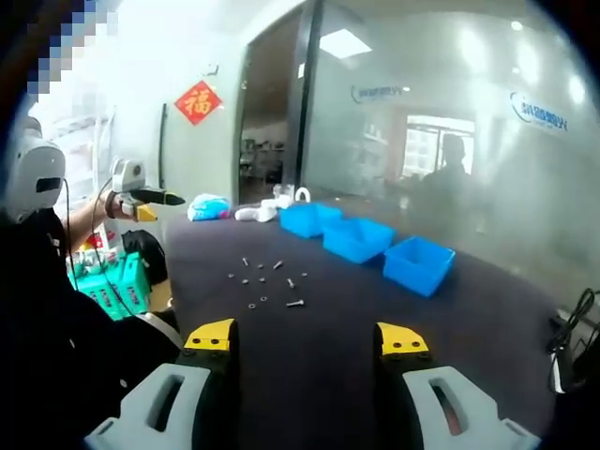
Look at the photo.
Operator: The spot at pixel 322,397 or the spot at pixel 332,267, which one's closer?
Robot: spot at pixel 322,397
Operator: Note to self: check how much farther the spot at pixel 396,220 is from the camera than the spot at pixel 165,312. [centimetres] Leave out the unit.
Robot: 32.7
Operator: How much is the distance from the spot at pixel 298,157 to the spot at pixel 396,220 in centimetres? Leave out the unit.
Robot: 58.2
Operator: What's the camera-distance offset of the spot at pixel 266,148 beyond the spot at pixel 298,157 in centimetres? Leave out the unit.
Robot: 40.7
